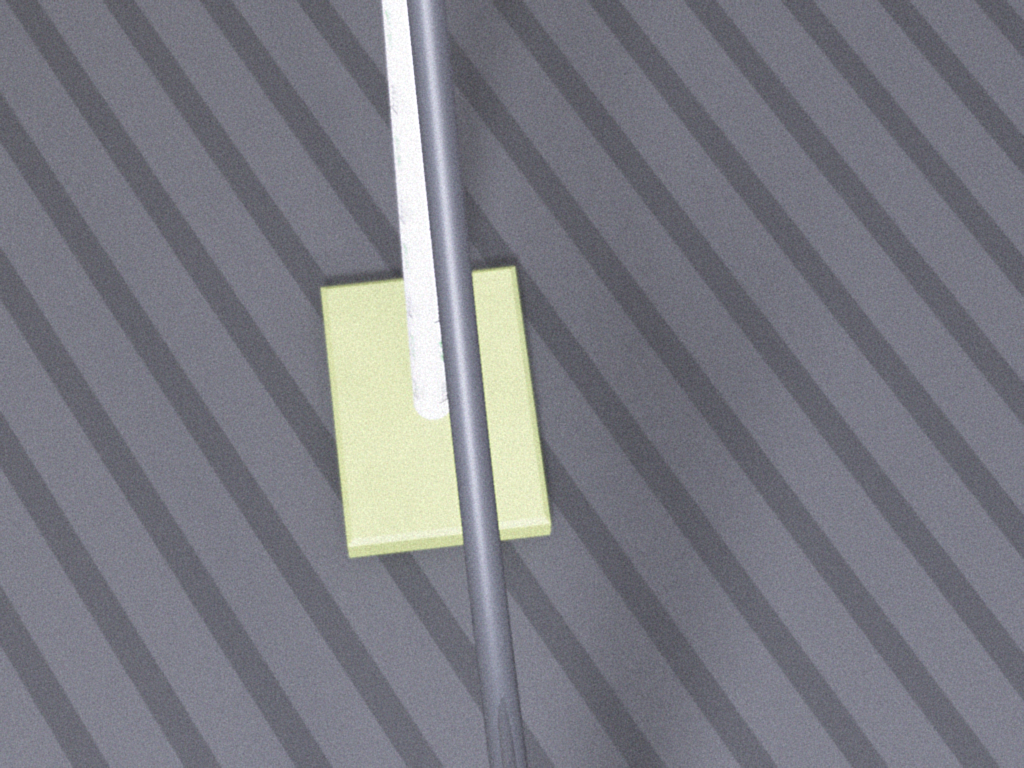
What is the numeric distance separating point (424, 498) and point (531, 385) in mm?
65

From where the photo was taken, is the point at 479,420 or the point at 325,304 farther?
the point at 325,304

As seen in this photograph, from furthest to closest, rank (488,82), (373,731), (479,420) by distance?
(488,82) → (373,731) → (479,420)

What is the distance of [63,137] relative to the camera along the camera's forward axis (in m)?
0.951

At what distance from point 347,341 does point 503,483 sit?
79 millimetres

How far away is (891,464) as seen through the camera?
0.898 m

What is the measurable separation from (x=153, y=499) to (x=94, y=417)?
1.56 inches

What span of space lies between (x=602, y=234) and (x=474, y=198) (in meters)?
0.051

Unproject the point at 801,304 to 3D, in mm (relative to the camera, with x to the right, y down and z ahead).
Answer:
(108, -30, 923)

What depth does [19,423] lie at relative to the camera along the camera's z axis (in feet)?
2.960

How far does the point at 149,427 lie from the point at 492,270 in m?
0.138

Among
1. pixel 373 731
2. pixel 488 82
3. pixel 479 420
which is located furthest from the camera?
pixel 488 82

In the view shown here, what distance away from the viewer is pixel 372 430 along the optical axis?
0.886 m

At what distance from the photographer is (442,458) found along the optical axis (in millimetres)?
881

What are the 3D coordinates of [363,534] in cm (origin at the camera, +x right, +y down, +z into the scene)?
(-5.2, 5.3, 87.0)

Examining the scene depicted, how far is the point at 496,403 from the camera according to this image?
0.890 m

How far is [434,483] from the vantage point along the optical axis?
87.8 cm

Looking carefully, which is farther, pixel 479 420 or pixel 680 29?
pixel 680 29

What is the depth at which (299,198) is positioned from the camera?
0.940 metres

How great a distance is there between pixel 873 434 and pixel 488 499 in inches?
14.59

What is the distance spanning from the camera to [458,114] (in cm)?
95.6

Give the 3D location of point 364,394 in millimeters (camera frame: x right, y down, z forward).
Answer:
(-53, 4, 891)
